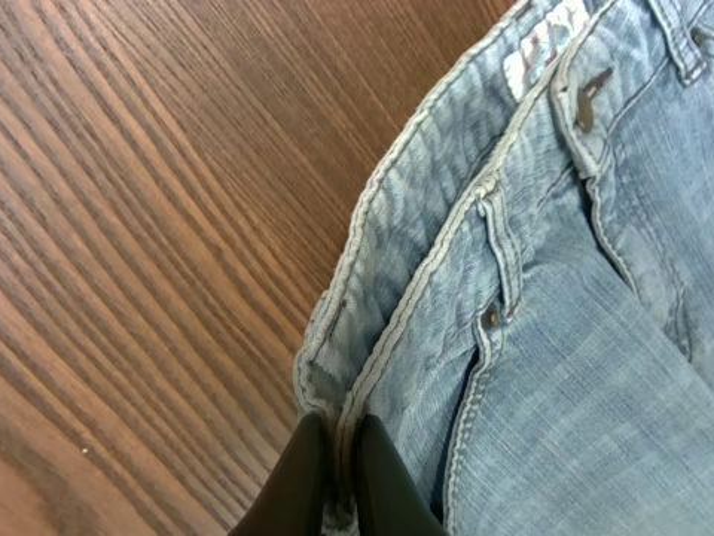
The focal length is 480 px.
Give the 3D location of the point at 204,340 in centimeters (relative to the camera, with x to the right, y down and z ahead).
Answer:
(-5.8, 2.7, 18.1)

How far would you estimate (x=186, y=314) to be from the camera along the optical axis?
177mm

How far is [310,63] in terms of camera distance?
173 mm

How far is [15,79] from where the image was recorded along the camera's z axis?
147 mm

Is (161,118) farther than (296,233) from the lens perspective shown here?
No

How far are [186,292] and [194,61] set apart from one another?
80mm

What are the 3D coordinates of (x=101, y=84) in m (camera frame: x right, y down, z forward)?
(-0.083, -0.060, 0.155)

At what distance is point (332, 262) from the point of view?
0.625ft

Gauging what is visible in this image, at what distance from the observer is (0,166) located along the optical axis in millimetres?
150

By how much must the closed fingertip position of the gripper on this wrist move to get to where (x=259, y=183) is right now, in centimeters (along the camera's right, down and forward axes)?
(-3.3, -6.5, 8.1)

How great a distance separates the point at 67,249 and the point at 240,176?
0.208 feet

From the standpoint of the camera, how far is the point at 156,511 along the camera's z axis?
0.619 feet

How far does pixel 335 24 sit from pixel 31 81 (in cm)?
10.2

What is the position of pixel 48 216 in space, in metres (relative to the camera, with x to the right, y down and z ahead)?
(-0.103, -0.017, 0.157)

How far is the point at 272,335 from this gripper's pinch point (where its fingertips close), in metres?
0.10

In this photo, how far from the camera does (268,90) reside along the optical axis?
0.17 m

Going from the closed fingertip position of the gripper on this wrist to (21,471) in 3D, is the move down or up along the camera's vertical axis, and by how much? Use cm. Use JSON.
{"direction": "down", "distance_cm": 4.0}

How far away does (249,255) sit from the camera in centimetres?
18.0

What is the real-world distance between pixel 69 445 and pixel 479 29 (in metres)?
0.22

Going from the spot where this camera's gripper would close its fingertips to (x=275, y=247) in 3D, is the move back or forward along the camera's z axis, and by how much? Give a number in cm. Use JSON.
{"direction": "forward", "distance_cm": 8.8}

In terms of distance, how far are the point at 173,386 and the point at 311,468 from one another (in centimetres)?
12.8

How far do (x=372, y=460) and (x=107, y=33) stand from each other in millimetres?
155

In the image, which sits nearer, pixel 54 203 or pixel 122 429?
pixel 54 203

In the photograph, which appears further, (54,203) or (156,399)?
(156,399)

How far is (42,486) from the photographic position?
6.83 inches
